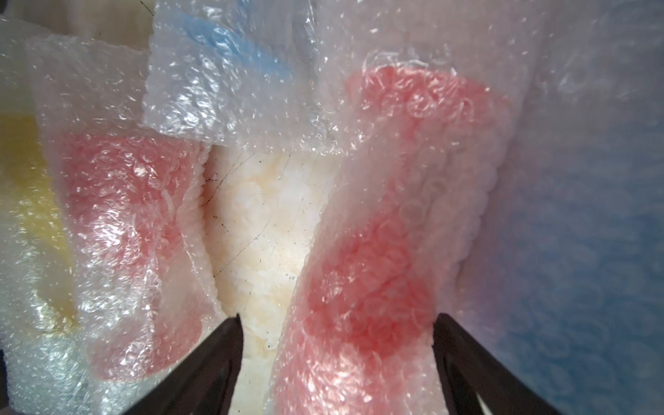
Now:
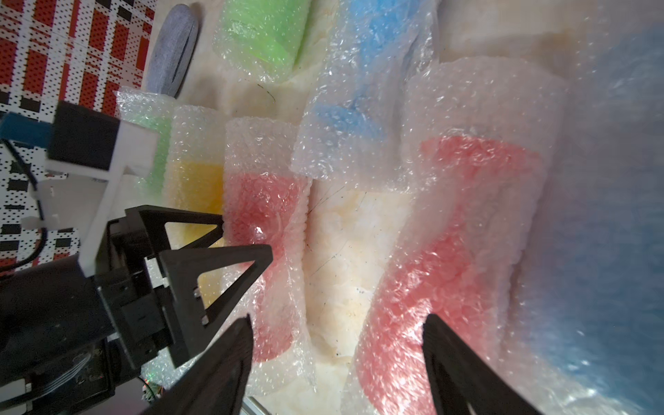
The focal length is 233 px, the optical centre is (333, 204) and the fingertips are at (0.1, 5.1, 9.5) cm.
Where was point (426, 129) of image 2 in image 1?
[345, 56]
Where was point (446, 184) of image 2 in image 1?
[375, 146]
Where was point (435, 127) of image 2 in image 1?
[356, 51]
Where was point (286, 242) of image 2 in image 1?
[182, 224]
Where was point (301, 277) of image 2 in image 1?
[209, 262]
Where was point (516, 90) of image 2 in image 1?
out of view
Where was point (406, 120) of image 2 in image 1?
[320, 42]
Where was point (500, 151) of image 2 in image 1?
[452, 92]
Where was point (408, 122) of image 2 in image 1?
[323, 46]
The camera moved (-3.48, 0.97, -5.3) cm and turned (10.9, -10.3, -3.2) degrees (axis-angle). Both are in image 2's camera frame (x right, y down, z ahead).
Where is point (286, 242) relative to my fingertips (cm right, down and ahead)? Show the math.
Same point in image 1: (182, 224)
Lens distortion: small
With the camera's turn undone = (182, 224) rotated by (-10.9, 10.3, 3.2) degrees = (230, 259)
Parallax in x = 230 - 286 = -56 px
Pixels from centre = 230 - 333 = -103 px
Depth = (focal length * move right - pixels from centre * move ahead) / parallax = (233 * (-3.48) - (-103) * (-5.3)) / (-56) = (-810.84 - 545.9) / (-56) = -1356.74 / (-56) = 24.2 cm
Right of the camera ≈ -4.9 cm
Down from the camera ≈ 3.7 cm
Offset = (right, down, depth) - fingertips = (-4.9, 3.7, 24.2) - (0.1, 5.1, 9.5) = (-5.0, -1.4, 14.7) cm
Is that point where the fingertips would close? no
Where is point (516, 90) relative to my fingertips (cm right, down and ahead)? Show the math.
Same point in image 1: out of view, so can't triangulate
Depth by eye ≈ 13.9 cm
Right of the camera ≈ 10.9 cm
Down from the camera ≈ -6.3 cm
Offset = (right, down, depth) - fingertips = (10.9, -6.3, 13.9) - (0.1, 5.1, 9.5) = (10.8, -11.4, 4.4) cm
Is that point where the fingertips would close? no
